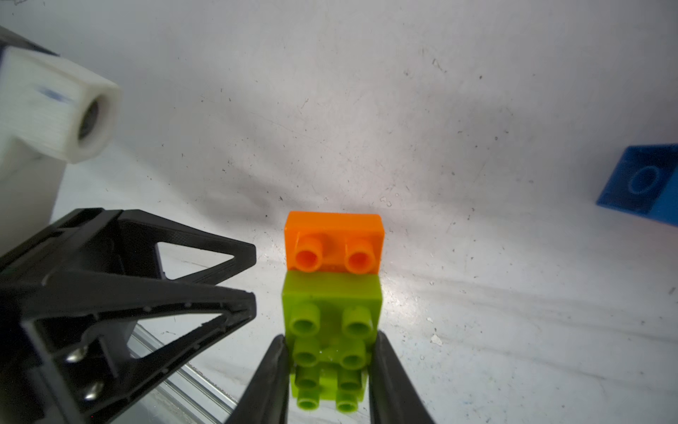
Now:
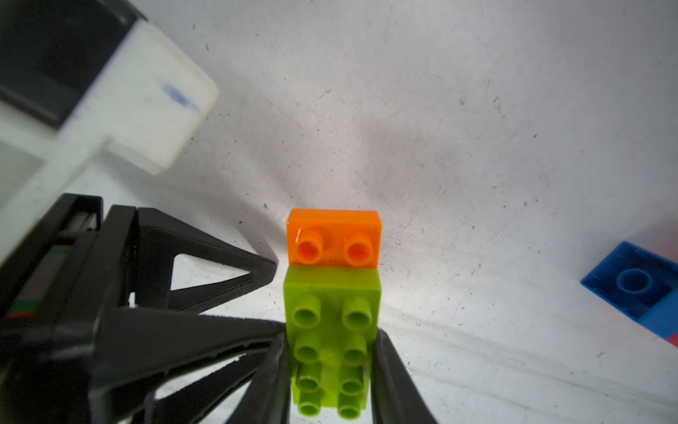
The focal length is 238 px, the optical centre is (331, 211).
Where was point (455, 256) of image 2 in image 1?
[445, 205]
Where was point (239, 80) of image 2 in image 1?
[250, 113]
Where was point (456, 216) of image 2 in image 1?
[433, 167]
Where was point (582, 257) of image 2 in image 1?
[585, 175]
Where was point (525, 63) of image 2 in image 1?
[449, 26]
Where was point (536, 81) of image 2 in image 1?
[464, 35]
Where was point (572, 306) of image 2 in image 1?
[600, 233]
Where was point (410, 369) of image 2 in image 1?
[439, 337]
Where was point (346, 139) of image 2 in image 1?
[327, 130]
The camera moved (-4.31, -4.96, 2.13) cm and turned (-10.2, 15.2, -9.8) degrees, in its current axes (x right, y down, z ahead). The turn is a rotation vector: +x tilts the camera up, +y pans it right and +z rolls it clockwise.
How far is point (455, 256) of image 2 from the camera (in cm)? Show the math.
Same point in image 1: (445, 205)
Lens distortion: small
Corrected for the turn = (445, 205) rotated by (10.2, -15.2, 9.8) degrees = (379, 177)
Shift in y = 177 − 256 = -79 px
Pixels from centre = 177 − 211 = -34 px
Depth = (focal length × move down − pixels from centre × move ahead) / shift = (238 × (-4.96) − (-34) × 2.13) / (-79) = (-1180.48 − (-72.42)) / (-79) = -1108.06 / (-79) = 14.0 cm
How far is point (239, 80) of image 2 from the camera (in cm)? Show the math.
Same point in image 1: (250, 113)
Lens distortion: small, but non-square pixels can throw off triangulation
Estimated depth ≈ 12.7 cm
